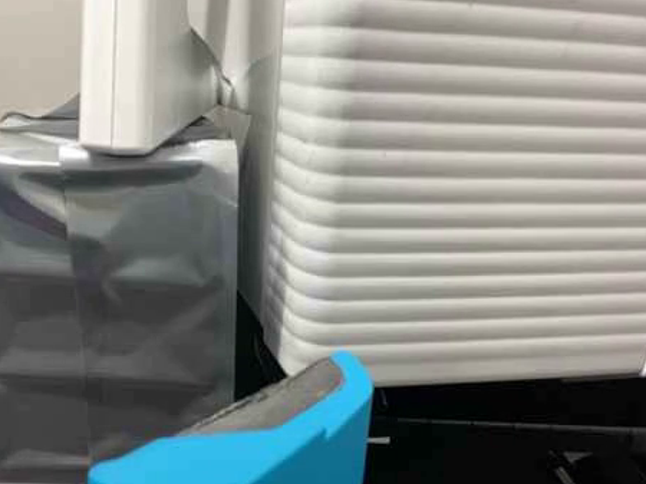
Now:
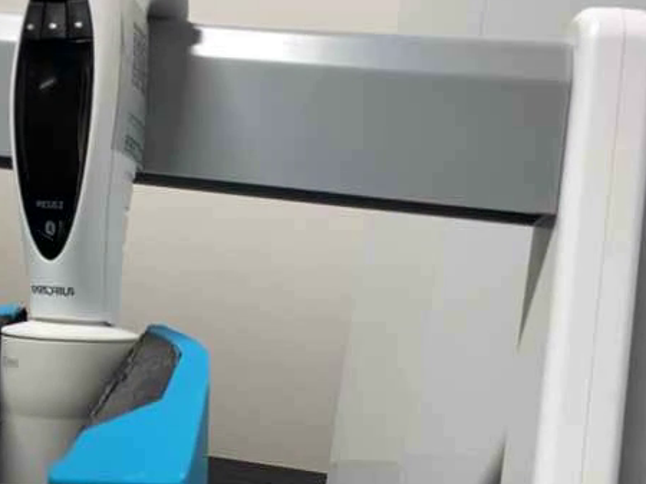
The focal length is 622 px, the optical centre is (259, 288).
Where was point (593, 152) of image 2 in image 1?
out of view
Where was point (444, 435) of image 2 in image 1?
out of view
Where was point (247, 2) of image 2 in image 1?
out of view
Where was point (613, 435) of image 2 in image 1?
out of view
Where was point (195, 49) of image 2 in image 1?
out of view
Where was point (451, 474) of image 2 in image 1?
out of view
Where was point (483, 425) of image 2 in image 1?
out of view
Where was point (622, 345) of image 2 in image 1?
out of view
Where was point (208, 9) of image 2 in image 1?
out of view
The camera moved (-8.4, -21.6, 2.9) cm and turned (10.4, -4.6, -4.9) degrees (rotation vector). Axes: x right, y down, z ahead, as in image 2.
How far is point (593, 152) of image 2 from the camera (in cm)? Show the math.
In image 1: out of view, so can't triangulate
Estimated depth ≈ 16.8 cm
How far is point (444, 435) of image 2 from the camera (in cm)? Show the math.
In image 1: out of view, so can't triangulate
Estimated depth ≈ 30.8 cm
